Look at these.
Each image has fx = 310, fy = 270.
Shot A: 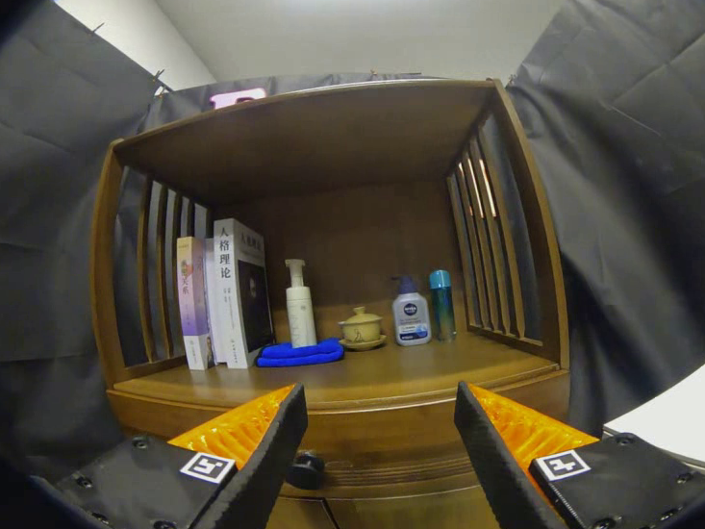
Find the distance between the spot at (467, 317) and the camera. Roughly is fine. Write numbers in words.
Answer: Fifty-nine centimetres
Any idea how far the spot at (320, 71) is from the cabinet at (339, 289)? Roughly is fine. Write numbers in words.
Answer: Two hundred sixty-six centimetres
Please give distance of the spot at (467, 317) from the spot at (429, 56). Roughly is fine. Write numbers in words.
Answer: Two hundred sixty-two centimetres
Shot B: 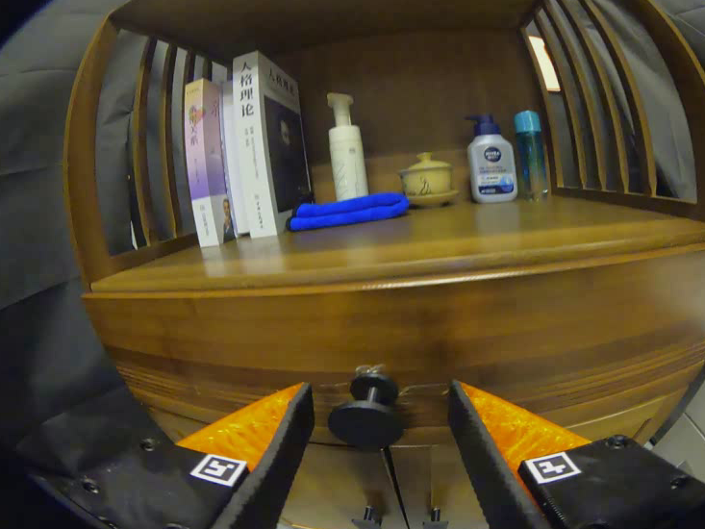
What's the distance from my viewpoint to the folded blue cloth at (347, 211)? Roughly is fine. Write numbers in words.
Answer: Thirty-four centimetres
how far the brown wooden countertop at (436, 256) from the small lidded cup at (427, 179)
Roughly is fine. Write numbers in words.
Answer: Twenty-six centimetres
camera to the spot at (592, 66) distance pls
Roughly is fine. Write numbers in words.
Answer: Twenty centimetres
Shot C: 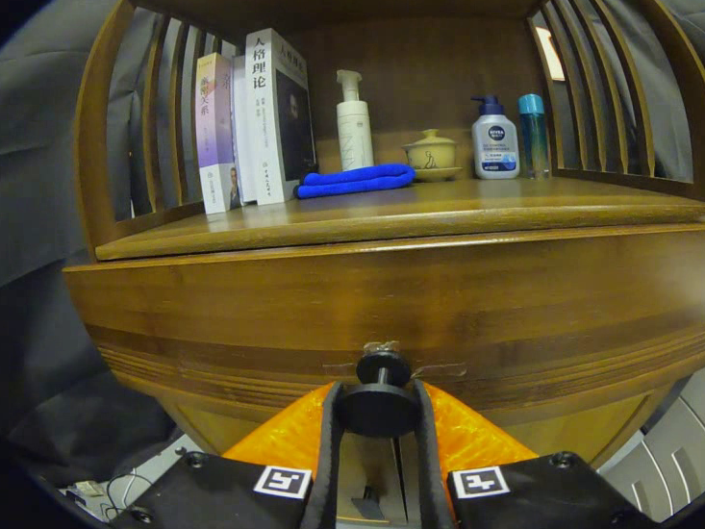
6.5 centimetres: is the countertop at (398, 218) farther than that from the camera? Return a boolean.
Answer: True
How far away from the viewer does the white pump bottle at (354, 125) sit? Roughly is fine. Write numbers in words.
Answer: Thirty-eight centimetres
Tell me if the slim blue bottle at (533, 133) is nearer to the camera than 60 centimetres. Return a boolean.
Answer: True
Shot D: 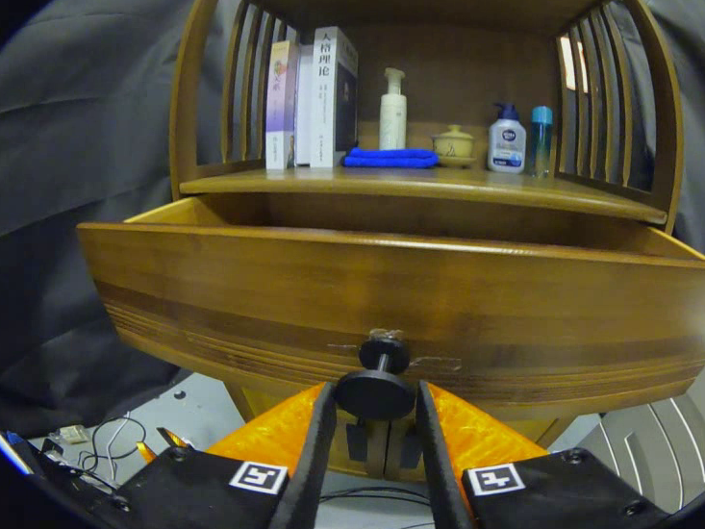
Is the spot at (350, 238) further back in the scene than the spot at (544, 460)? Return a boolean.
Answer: True
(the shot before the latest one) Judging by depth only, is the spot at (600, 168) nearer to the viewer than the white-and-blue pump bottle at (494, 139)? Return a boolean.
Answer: True
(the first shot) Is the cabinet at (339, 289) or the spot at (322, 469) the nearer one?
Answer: The spot at (322, 469)
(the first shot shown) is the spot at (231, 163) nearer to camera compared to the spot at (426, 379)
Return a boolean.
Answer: False
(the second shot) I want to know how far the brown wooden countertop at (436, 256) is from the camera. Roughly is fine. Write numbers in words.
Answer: Sixteen centimetres
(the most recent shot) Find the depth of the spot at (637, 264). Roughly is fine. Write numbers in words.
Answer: Twelve centimetres
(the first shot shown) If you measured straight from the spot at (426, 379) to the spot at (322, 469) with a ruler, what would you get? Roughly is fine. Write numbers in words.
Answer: Sixteen centimetres
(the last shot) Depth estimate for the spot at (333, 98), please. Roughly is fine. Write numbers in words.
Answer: Thirty-nine centimetres
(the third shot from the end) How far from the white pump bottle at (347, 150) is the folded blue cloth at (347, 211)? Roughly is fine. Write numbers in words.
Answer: Eleven centimetres
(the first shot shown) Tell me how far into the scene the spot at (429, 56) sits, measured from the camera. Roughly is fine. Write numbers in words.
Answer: Two hundred five centimetres
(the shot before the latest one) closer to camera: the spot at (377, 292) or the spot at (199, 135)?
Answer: The spot at (377, 292)
